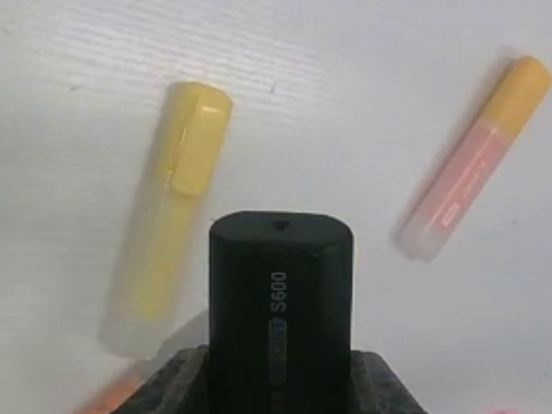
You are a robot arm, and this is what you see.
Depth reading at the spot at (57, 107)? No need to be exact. 12 inches.
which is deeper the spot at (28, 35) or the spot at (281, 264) The spot at (28, 35).
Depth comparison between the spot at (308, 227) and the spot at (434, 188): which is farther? The spot at (434, 188).
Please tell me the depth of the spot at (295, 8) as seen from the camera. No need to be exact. 13 inches.
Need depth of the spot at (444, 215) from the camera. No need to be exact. 15 inches.
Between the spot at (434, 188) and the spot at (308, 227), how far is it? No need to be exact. 10 inches.
